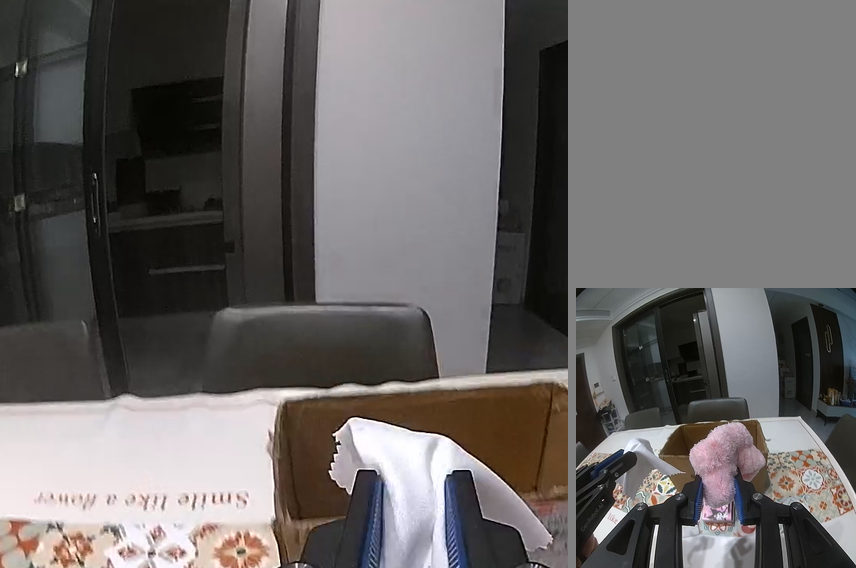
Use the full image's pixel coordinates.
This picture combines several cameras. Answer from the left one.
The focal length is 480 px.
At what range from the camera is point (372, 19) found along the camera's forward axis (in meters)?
1.320

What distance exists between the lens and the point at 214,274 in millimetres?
3405

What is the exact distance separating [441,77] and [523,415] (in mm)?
1280

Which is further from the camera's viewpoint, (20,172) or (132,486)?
(20,172)

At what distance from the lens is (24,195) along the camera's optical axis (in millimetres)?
1596

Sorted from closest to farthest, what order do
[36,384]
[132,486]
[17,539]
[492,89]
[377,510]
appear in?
[377,510]
[17,539]
[132,486]
[36,384]
[492,89]

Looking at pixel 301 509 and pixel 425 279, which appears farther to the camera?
pixel 425 279

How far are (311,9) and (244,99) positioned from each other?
0.393 meters

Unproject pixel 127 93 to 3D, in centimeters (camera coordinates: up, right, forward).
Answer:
(145.4, -125.8, 337.3)

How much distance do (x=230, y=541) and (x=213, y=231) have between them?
10.073 ft

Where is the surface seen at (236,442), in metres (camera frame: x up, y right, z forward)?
(-0.194, -0.065, 0.582)

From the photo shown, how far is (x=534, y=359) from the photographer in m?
2.477

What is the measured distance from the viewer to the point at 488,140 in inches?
54.69

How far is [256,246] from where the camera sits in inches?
65.84

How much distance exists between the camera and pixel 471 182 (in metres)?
1.421

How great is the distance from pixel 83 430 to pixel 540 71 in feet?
12.102

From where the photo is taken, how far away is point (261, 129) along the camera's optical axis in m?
1.565
